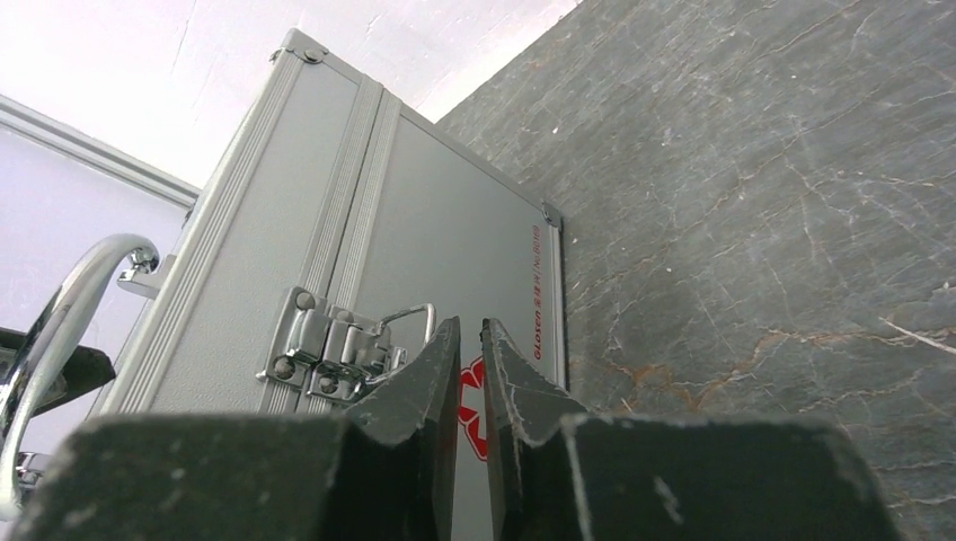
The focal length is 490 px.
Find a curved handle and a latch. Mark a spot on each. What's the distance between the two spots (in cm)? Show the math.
Curved handle: pixel (54, 335), depth ≈ 14.4 cm
Latch: pixel (333, 354), depth ≈ 14.2 cm
Offset in the image plane ≈ 8.4 cm
Depth offset = 14.4 - 14.2 = 0.2 cm
Total distance = sqrt(offset in the image plane^2 + depth offset^2) = sqrt(8.4^2 + 0.2^2) = 8.4 cm
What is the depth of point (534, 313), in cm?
22.2
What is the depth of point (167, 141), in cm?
65.8
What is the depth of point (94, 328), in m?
0.642
